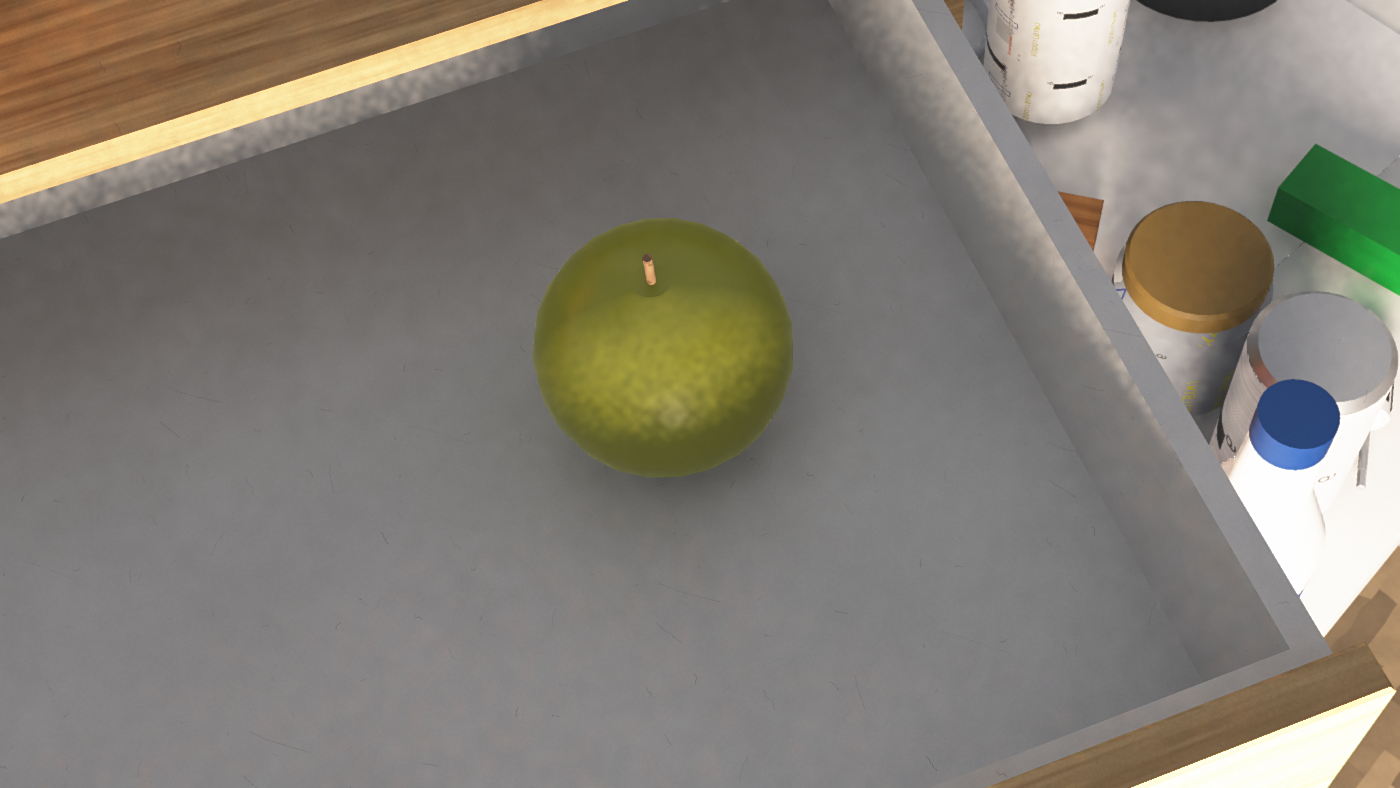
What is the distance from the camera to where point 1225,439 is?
859 millimetres

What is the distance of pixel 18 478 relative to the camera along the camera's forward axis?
0.510 meters

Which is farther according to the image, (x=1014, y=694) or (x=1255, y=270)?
(x=1255, y=270)

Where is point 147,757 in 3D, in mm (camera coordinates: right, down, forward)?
(-144, 95, 464)

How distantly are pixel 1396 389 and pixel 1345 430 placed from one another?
0.471ft

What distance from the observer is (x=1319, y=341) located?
2.626 feet

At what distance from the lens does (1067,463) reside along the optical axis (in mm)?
487

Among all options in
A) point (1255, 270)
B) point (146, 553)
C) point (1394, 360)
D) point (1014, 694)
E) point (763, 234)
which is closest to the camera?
point (1014, 694)

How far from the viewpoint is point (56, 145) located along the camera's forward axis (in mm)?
456

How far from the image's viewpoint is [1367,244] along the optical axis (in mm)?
937

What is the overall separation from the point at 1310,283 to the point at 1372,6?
0.678 ft

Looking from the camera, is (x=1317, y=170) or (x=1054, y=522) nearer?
(x=1054, y=522)

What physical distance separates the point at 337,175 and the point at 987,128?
210 mm

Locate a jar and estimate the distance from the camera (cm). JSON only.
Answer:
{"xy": [1196, 293], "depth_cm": 84.8}

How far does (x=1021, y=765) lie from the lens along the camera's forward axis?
0.381 meters

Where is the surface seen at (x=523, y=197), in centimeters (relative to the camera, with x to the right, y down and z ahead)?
(-5.4, -6.1, 54.8)

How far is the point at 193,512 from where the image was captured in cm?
50.0

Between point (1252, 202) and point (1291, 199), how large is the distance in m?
0.035
